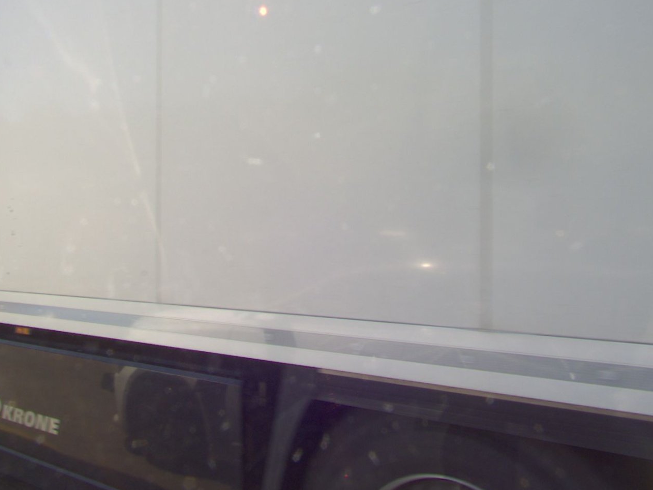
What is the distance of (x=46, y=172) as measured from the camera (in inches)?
87.2

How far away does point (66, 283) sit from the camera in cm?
213

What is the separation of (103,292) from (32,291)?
515 mm

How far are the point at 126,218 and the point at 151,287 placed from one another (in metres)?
0.30

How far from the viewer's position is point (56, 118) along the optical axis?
216cm

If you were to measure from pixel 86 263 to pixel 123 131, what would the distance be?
0.55m

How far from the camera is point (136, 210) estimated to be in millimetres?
1975

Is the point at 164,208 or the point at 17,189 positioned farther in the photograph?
the point at 17,189

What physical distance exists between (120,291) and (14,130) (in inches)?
40.6

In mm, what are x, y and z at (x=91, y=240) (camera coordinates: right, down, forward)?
(-1037, -20, 2080)

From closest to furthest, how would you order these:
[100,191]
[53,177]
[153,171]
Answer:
[153,171] < [100,191] < [53,177]

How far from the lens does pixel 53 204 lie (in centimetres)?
219

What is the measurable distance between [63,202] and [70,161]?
0.17 metres

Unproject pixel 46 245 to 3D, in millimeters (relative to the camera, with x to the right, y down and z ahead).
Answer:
(-1303, 2, 2198)

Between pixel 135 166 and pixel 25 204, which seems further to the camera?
pixel 25 204

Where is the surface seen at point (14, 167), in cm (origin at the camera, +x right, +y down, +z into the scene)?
(-153, -35, 231)

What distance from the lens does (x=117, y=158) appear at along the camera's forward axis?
201 cm

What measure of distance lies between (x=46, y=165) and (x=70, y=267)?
477 millimetres

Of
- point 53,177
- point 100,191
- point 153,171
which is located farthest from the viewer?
point 53,177

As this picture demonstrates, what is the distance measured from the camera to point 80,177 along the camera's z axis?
2.11m

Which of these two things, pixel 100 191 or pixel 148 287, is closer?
pixel 148 287

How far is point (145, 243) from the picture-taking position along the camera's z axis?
76.3 inches

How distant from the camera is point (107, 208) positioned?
6.69ft
